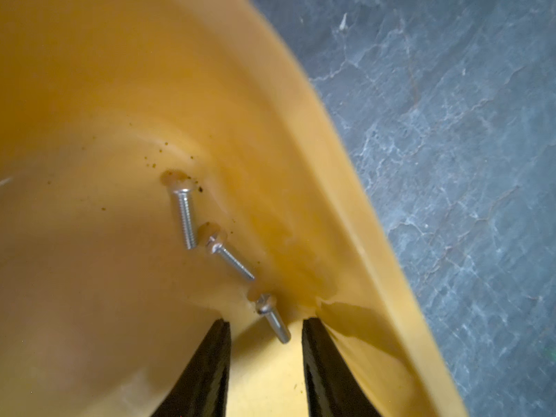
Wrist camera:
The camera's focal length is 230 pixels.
Operator: How far off is the screw located at (265, 304) from the fingertips in each gripper direction? Use m.
Robot: 0.002 meters right / 0.007 meters up / 0.008 meters forward
